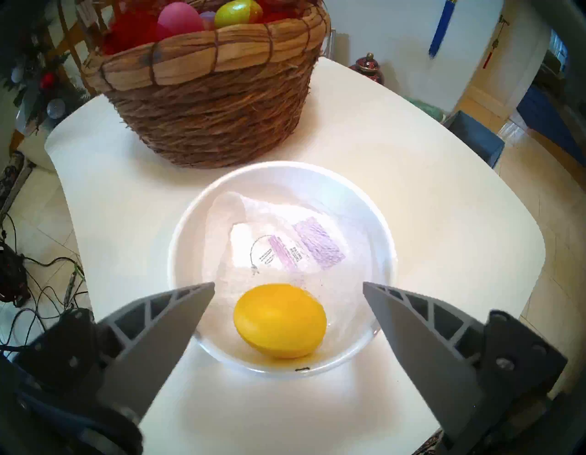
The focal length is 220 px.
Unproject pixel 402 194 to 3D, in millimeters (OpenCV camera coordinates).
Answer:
(117, -31, 220)

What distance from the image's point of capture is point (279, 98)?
0.185 metres

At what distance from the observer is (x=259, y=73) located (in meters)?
0.150

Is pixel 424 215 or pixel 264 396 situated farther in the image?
pixel 424 215

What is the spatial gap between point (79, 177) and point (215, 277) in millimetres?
237

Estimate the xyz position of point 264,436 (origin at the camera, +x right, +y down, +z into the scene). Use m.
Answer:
(-0.015, 0.137, 0.122)

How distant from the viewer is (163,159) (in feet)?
0.786

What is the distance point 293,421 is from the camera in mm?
128

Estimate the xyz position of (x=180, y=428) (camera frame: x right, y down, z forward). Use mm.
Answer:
(-72, 136, 122)

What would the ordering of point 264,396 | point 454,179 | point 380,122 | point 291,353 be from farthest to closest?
point 380,122
point 454,179
point 264,396
point 291,353

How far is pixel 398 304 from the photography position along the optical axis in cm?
8.0

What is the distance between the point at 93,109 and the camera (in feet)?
0.986

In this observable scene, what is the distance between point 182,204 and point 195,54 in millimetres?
130

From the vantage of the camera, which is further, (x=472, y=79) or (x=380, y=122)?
(x=472, y=79)

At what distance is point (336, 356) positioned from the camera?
0.343ft

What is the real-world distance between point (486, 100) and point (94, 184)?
2.806 m

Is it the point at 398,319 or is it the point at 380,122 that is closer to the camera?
the point at 398,319

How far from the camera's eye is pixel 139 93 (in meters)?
0.139

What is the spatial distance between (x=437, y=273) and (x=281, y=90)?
0.205 metres

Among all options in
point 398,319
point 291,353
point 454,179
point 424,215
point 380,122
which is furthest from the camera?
point 380,122

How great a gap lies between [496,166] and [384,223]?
202.0 cm

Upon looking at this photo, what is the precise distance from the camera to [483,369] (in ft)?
0.143

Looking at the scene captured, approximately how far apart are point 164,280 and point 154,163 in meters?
0.140
